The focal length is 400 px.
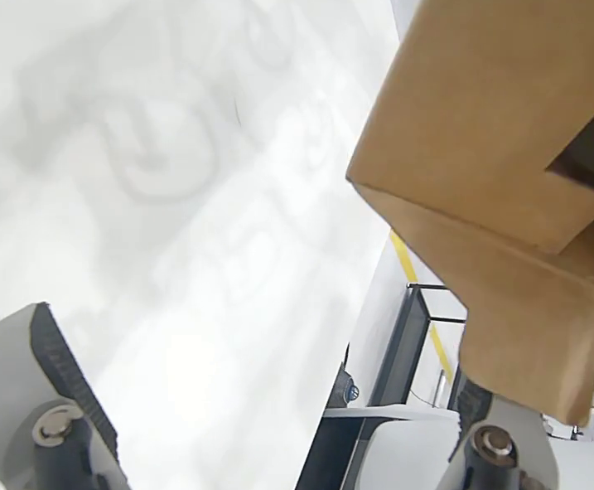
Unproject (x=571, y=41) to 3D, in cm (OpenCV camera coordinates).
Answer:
(4.6, -3.4, 7.1)

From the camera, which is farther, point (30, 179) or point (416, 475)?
point (416, 475)

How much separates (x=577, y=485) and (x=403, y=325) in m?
1.876

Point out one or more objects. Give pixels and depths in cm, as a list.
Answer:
- carton [523, 118]: 8.1 cm

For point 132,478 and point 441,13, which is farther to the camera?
point 132,478

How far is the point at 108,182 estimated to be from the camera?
219mm

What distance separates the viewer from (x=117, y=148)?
0.734 feet

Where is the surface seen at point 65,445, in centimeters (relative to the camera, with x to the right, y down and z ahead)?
(-4.6, 3.9, 7.1)

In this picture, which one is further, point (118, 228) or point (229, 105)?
point (229, 105)

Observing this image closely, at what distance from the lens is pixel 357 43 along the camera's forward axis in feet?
1.550

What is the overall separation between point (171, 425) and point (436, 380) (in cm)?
294.4

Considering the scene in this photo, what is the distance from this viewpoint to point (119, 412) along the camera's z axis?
216 mm

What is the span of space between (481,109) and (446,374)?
10.823ft

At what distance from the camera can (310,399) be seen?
411mm

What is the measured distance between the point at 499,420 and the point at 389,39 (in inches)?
21.92

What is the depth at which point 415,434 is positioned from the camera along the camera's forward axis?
1.792ft

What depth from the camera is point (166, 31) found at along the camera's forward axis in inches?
10.02

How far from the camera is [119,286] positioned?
0.727ft
